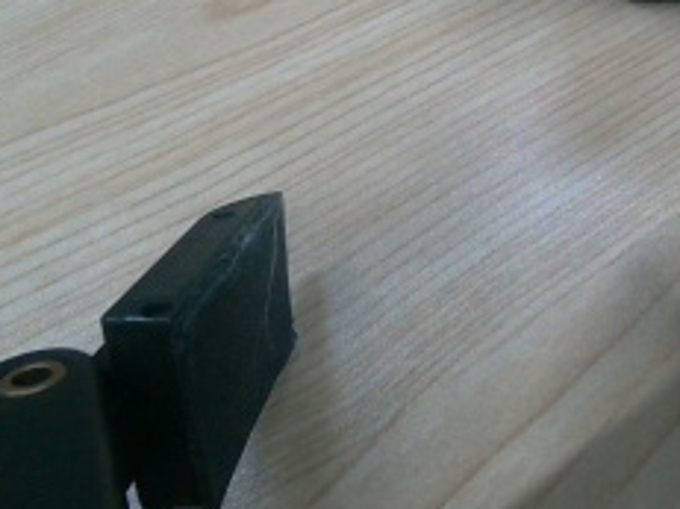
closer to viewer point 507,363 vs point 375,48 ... point 507,363
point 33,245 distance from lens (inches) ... 4.8
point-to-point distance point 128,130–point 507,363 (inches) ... 3.3
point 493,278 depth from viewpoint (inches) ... 4.1
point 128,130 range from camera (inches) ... 5.1
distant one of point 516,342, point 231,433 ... point 516,342
